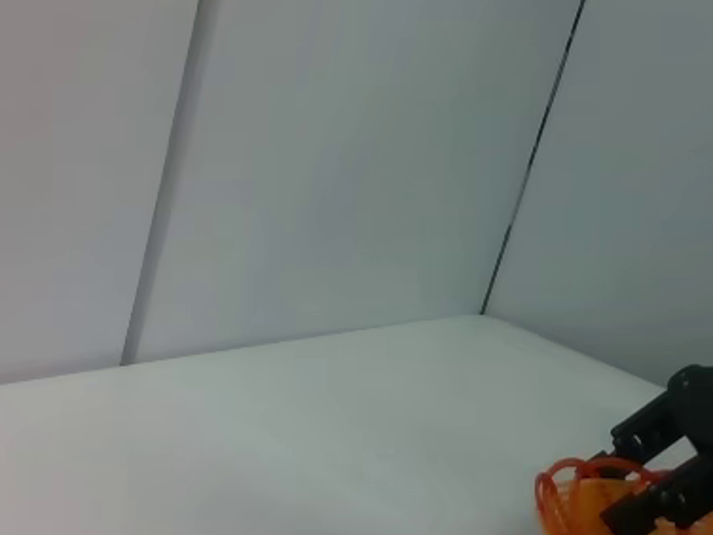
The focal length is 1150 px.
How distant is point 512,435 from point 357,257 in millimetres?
170

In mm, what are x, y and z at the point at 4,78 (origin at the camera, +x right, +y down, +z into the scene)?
(-144, -77, 488)

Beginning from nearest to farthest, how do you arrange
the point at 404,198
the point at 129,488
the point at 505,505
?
1. the point at 129,488
2. the point at 505,505
3. the point at 404,198

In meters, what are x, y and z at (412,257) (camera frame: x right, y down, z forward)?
(0.040, -0.008, 0.830)

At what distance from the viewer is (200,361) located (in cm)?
64.8

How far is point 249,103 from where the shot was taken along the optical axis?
62.1 cm

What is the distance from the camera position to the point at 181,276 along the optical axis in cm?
62.3

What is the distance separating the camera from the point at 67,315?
1.851ft

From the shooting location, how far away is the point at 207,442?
540 mm

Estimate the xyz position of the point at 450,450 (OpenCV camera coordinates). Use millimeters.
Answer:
(50, 99, 616)

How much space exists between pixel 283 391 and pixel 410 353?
6.38 inches

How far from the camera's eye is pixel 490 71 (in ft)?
2.72

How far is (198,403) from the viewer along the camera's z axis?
1.919ft

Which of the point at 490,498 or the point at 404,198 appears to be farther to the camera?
the point at 404,198

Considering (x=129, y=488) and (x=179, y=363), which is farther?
(x=179, y=363)

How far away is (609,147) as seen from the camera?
91.1 cm

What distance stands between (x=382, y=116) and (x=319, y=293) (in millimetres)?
119

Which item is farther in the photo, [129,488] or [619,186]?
[619,186]

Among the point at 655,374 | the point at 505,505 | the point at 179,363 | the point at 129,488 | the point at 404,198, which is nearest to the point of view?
the point at 129,488

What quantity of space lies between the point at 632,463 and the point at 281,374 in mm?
232

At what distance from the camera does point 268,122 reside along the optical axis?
2.097 feet

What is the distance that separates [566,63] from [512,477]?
1.428 ft

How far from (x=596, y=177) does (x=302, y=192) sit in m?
0.32
